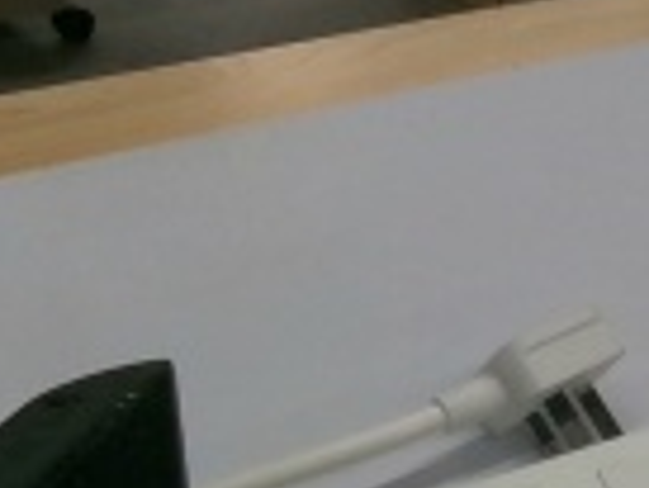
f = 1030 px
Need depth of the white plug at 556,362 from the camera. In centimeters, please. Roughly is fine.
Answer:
26 centimeters
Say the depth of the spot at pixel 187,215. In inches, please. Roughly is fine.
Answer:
15 inches
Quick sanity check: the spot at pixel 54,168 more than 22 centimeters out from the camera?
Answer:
yep
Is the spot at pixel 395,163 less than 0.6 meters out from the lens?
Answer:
yep
